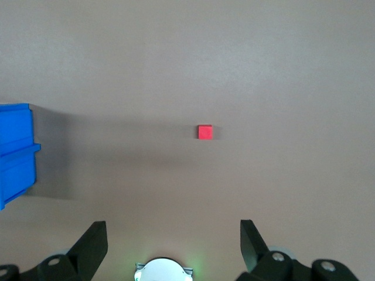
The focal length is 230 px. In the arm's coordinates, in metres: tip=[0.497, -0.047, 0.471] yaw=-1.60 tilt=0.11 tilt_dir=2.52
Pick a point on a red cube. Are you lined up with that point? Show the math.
Red cube: pixel (205, 132)
Where the gripper would land: (194, 126)
Error right in the picture ≈ 0.030 m
Error up in the picture ≈ -0.011 m
Picture right, in the arm's axes = (cos(yaw), sin(yaw)) = (cos(-1.60), sin(-1.60)) = (-0.029, -1.000)
Picture up, in the arm's axes = (-sin(yaw), cos(yaw)) = (1.000, -0.029)
Move = error right × picture right + error up × picture up = 0.030 × (-0.029, -1.000) + (-0.011) × (1.000, -0.029) = (-0.012, -0.030) m
Goal = tip + move = (0.497, -0.047) + (-0.012, -0.030) = (0.485, -0.077) m
Distance to move = √((-0.012)² + (-0.030)²) = 0.032 m
Lined up (within 0.02 m)? 0.032 ≥ 0.02, so no
